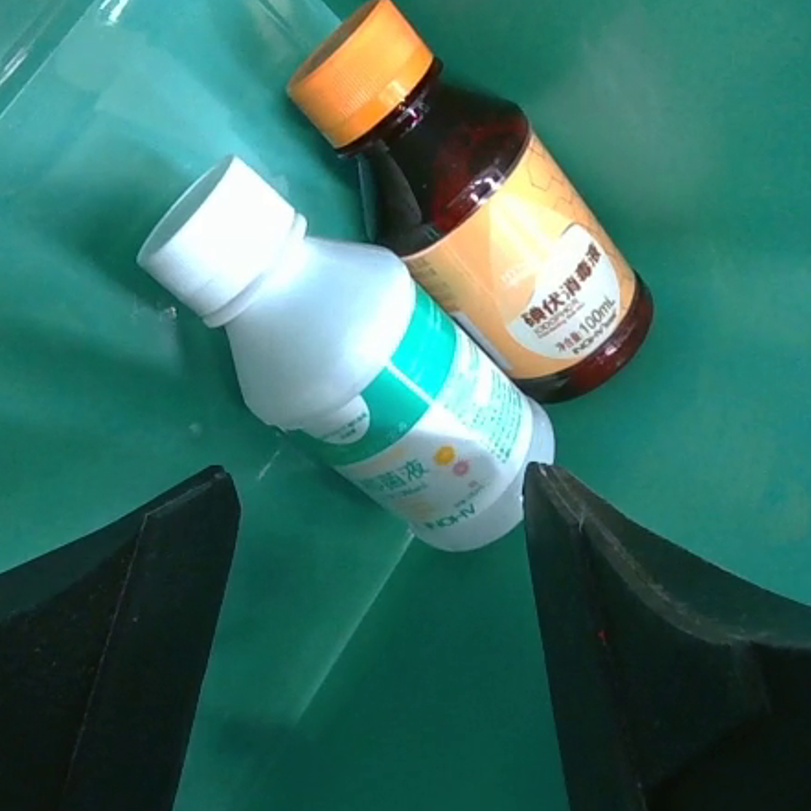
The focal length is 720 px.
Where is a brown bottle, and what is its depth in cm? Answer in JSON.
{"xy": [469, 201], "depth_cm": 15.1}
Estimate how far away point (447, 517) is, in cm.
16.7
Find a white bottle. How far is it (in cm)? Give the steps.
Position in the image: (352, 361)
Opposite edges: (282, 427), (420, 289)
Span in pixels = √((420 − 282)² + (427 − 289)²) = 195 px
Real span ≈ 4.0 cm
Depth = focal length × real span / span in pixels = 720 × 4.0 / 195 = 14.8 cm
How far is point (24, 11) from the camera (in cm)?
14.2
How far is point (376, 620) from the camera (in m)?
0.200
